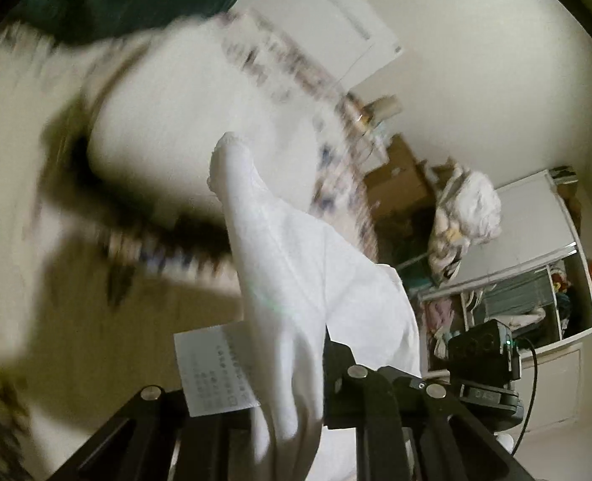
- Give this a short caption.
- Robot gripper lifting cloth in a cluttered room
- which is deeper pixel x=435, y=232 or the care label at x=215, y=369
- pixel x=435, y=232
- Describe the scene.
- A black gripper holds up a piece of white fabric with a printed tag attached. Behind it is a blurry surface covered in patterned cloth, with a rounded white bundle on it. Cluttered shelves and a brown box stand along the wall at the right.
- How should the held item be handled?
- Grip gently and avoid snagging the fabric.
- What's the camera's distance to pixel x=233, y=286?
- about 38.1 centimetres
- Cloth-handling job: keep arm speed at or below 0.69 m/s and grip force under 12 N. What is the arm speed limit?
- 0.69 m/s
